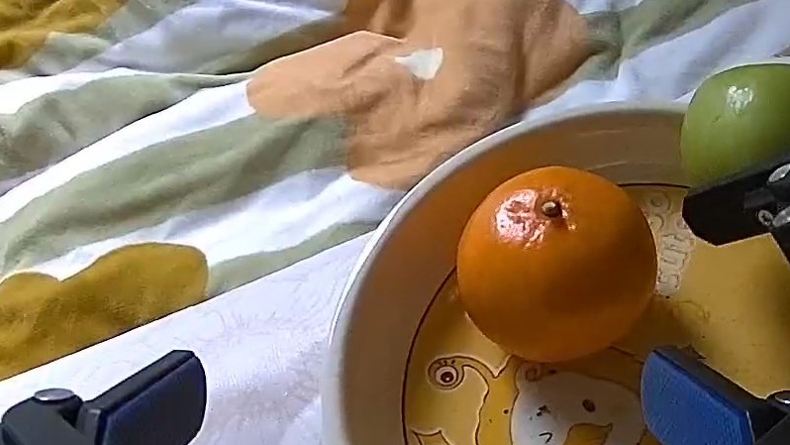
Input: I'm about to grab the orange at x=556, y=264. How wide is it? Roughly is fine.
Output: about 6 centimetres
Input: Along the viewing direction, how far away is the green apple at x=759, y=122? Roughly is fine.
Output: about 20 centimetres
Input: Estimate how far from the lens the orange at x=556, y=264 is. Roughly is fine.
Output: about 21 centimetres
